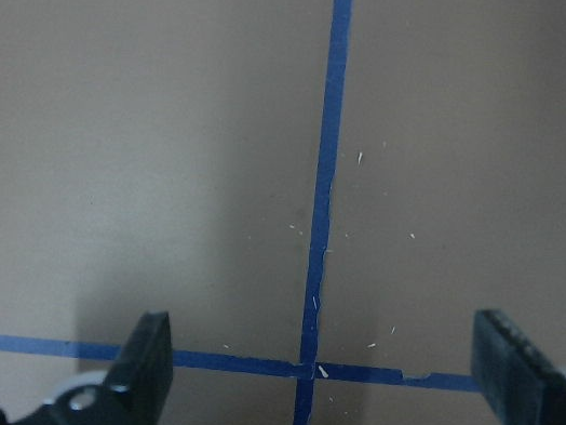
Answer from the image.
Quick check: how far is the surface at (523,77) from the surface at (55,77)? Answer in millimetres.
252 millimetres.

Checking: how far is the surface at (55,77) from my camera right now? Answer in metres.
0.274 metres.

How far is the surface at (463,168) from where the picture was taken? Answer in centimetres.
27.3 centimetres.

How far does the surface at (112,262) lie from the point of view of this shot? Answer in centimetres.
29.0 centimetres.

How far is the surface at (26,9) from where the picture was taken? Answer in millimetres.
269 millimetres.

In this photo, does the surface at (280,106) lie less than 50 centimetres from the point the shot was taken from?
Yes.

